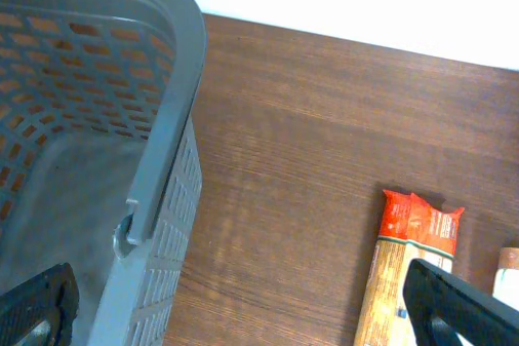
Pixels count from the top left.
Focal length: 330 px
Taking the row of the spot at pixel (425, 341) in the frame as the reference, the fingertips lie above it.
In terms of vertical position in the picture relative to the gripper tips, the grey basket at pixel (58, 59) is further up.
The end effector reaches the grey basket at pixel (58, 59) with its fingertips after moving 6.8 inches left, 0.9 inches up and 9.9 inches forward.
